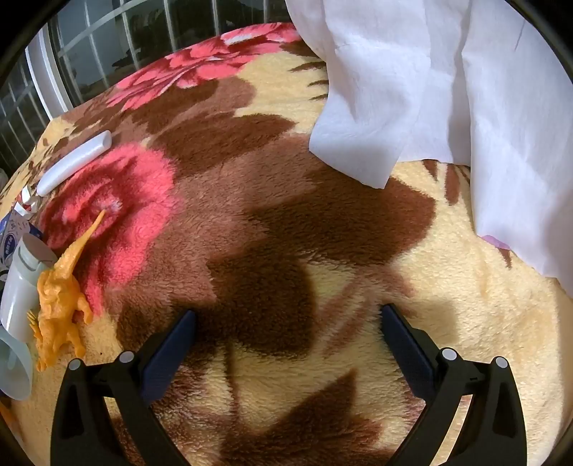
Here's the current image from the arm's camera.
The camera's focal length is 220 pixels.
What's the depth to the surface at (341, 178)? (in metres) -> about 0.128 m
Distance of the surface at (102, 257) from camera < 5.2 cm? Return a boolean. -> false
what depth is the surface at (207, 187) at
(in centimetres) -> about 12.6 cm
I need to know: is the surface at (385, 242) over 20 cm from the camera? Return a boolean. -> false
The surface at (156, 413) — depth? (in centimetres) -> about 6.8 cm
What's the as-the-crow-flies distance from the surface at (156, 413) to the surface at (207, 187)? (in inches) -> about 5.1 in
